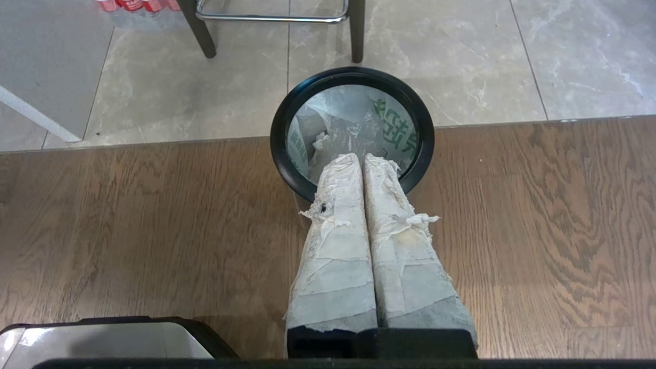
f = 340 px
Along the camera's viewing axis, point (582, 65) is 811 millimetres out.
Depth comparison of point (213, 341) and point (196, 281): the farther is point (196, 281).
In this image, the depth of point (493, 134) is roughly 766 millimetres.
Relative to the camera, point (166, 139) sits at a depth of 830 millimetres.
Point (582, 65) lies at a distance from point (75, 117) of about 1226 millimetres.
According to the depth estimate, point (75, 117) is 820 millimetres from the camera.
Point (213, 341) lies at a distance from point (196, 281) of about 266 millimetres.
